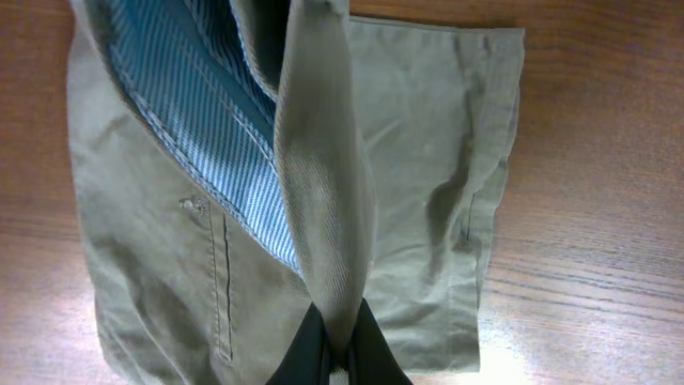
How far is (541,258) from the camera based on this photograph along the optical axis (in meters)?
0.263

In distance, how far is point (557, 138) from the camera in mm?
239

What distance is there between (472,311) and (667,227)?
0.500 ft

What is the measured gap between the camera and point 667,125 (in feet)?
0.762

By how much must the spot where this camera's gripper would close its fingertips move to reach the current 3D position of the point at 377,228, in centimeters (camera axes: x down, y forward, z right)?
(-0.8, 16.9, 2.7)

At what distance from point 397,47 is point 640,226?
0.721ft

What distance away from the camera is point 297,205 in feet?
0.285

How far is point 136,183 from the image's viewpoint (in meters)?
0.266

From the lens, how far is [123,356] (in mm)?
305

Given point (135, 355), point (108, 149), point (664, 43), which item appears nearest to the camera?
point (664, 43)

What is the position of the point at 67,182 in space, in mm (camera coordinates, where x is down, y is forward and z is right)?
(-9, 270, -217)

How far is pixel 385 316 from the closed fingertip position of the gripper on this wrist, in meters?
0.203

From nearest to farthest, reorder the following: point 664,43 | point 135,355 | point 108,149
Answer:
point 664,43
point 108,149
point 135,355

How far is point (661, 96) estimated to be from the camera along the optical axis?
228 millimetres

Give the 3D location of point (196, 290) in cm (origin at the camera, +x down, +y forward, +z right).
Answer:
(8.0, 28.7, -12.3)

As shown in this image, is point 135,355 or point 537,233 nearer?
point 537,233

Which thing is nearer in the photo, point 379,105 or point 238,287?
point 379,105

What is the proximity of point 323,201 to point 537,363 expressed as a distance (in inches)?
11.64

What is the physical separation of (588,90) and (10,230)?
453 millimetres

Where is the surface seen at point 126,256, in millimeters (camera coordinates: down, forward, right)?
(51, 282, -178)

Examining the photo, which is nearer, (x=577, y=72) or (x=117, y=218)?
(x=577, y=72)

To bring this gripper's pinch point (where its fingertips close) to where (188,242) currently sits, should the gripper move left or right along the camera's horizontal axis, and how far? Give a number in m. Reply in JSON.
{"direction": "left", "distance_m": 0.124}

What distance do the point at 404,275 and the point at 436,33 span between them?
17.6 cm

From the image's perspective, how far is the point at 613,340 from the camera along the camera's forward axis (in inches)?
10.93

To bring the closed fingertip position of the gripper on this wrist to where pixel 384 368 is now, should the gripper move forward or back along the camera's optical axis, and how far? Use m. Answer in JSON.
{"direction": "back", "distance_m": 0.036}

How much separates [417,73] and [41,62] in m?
0.267

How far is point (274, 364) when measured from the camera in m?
0.294
